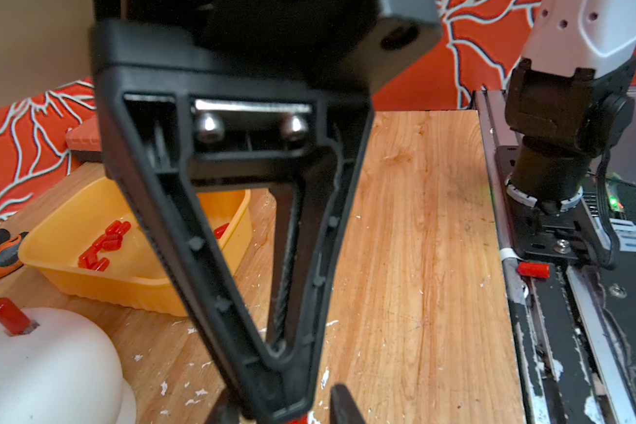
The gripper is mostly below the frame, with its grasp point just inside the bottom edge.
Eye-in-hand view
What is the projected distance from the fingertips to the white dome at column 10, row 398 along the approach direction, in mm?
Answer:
55 mm
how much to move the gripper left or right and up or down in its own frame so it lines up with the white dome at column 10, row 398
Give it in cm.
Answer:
left by 15 cm, down by 8 cm
